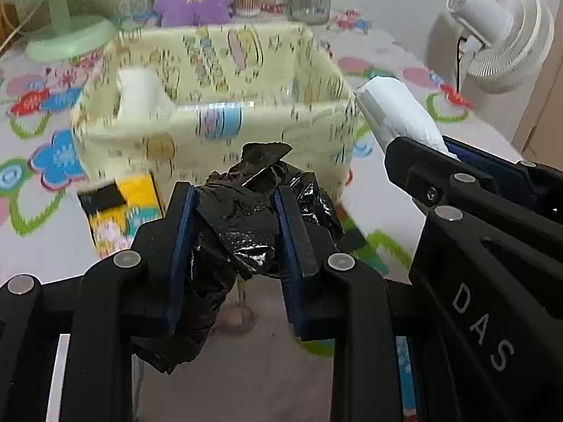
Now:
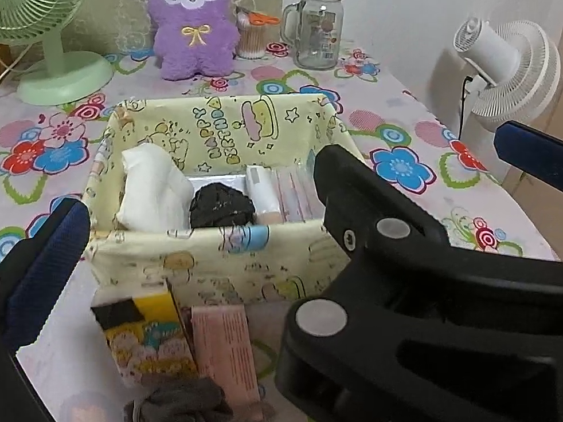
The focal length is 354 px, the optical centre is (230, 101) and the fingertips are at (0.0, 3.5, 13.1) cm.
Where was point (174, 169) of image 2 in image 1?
[165, 92]
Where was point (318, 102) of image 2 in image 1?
[299, 31]
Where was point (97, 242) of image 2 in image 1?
[87, 127]
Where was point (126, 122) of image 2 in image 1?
[123, 50]
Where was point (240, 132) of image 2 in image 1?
[227, 60]
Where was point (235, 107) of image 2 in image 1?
[222, 35]
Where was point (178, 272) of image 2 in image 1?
[160, 164]
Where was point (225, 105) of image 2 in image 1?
[213, 34]
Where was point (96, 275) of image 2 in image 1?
[85, 170]
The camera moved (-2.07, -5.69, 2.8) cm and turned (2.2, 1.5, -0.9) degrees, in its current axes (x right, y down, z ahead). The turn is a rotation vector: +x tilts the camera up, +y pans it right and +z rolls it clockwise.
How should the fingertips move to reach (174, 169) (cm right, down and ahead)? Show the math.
In image 1: (165, 92)
Lens distortion: small
Corrected for the turn = (165, 92) rotated by (-2.2, -1.5, 0.9) degrees = (155, 104)
Shift in y = 104 − 169 = -65 px
Pixels from centre = 104 − 101 = 3 px
Depth = (focal length × move down − pixels from centre × move ahead) / shift = (354 × (-5.69) − 3 × 2.8) / (-65) = (-2014.26 − 8.4) / (-65) = -2022.66 / (-65) = 31.1 cm
Right of the camera = (x − centre x) × depth / focal length = (174 − 230) × 31.1 / 354 = -4.9 cm
Down from the camera = (y − centre y) × depth / focal length = (169 − 101) × 31.1 / 354 = 6.0 cm
Offset = (right, down, depth) − fingertips = (-4.9, 6.0, 31.1) − (0.0, 3.5, 13.1) = (-4.9, 2.5, 18.0) cm
Would closing now pinch that exact spot? no
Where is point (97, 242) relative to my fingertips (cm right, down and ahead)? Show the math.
In image 1: (87, 127)
Lens distortion: too large to triangulate
Depth by eye ≈ 17.9 cm
Right of the camera ≈ -7.5 cm
Down from the camera ≈ 8.0 cm
Offset = (right, down, depth) − fingertips = (-7.5, 8.0, 17.9) − (0.0, 3.5, 13.1) = (-7.5, 4.5, 4.8) cm
Would closing now pinch that exact spot? no
